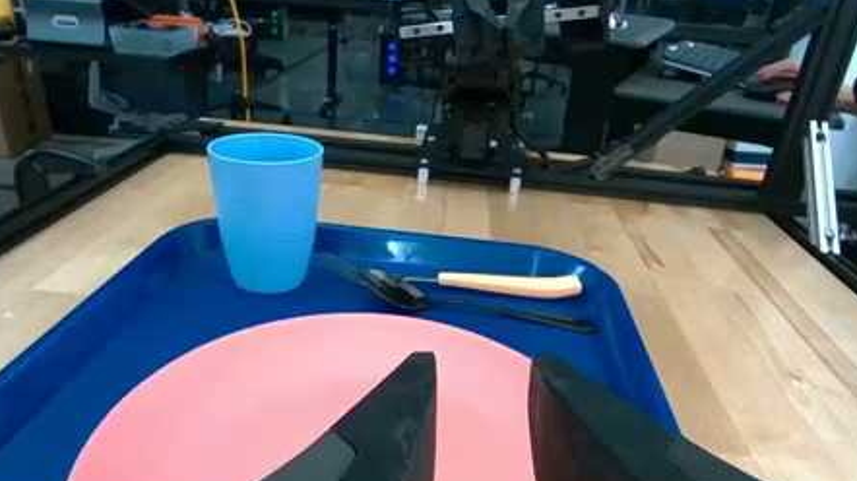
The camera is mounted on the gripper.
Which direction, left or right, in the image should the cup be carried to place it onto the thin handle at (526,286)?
Right.

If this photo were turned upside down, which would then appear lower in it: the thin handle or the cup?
The cup.

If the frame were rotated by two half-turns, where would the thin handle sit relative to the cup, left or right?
Right.

